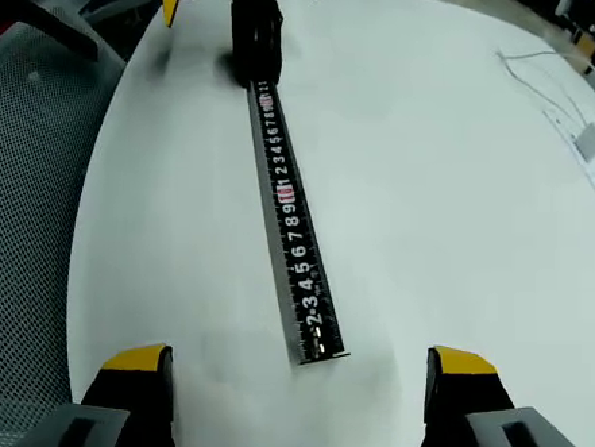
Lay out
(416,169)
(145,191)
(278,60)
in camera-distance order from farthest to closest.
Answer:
(278,60), (416,169), (145,191)

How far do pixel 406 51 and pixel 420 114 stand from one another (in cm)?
13.5

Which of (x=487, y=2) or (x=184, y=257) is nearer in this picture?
(x=184, y=257)

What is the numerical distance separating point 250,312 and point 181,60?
284 mm

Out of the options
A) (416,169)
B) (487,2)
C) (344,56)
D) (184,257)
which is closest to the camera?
(184,257)

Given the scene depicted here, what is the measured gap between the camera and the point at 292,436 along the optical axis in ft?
0.402

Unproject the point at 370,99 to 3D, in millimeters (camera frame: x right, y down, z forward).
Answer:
(69, -117, 246)

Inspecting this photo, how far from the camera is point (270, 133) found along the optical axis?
210mm

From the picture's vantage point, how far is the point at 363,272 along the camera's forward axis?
0.169 metres

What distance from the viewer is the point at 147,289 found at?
0.156m

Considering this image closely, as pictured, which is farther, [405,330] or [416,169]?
[416,169]

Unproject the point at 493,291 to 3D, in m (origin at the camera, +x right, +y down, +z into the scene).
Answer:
(0.138, 0.050, 0.164)

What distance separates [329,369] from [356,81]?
0.254 metres

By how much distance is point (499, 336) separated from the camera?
149 millimetres

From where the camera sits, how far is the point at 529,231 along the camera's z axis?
0.189 meters

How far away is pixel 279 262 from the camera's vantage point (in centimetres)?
16.7

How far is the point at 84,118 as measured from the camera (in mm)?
229

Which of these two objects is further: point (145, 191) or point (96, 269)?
point (145, 191)

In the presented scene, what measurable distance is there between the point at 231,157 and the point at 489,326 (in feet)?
0.725

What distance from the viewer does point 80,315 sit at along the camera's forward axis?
14.2 centimetres

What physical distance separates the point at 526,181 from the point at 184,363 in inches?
12.73

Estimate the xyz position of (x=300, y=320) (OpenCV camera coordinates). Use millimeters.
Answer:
(1, 51, 143)

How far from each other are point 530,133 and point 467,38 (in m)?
0.252
